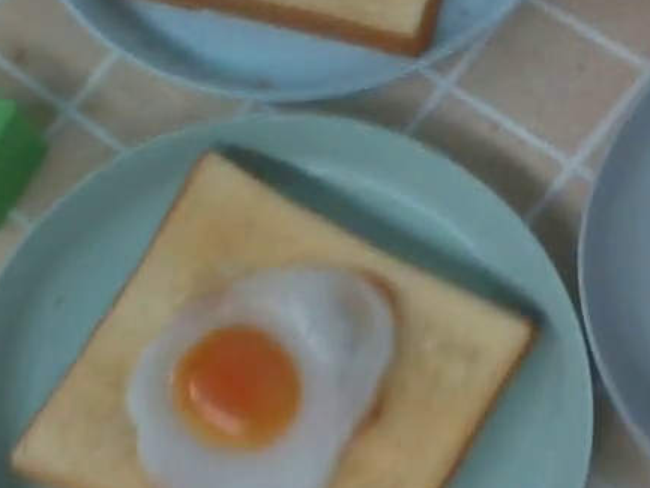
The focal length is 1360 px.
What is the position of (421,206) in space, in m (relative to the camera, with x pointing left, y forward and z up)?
(-0.029, 0.427, 0.011)

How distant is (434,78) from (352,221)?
0.184 ft

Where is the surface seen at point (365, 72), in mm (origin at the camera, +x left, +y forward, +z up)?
(-13, 444, 55)

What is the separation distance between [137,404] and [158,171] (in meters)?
0.078

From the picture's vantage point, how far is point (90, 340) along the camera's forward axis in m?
0.407

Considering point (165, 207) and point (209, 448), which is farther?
point (165, 207)

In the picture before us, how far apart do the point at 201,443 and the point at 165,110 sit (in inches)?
4.73

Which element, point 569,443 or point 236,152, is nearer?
point 569,443

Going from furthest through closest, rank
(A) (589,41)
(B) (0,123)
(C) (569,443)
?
(A) (589,41) > (B) (0,123) > (C) (569,443)

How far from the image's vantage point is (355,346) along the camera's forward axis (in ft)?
1.286

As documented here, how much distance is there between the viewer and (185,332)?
0.402m

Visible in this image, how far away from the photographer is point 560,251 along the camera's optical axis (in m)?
0.423

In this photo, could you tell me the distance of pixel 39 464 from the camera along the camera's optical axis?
395 mm

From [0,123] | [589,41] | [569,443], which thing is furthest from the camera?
[589,41]

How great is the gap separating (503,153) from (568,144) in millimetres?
20

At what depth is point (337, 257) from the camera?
40.9 cm

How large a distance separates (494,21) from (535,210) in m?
0.059

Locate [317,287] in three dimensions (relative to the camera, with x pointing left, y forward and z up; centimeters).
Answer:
(0.2, 39.9, -1.3)

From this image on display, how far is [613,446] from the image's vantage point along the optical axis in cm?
40.3

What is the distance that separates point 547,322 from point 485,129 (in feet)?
0.233

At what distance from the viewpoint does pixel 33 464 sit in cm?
39.5

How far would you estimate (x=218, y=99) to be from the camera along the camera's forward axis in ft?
1.483

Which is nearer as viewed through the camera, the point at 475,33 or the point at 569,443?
the point at 569,443
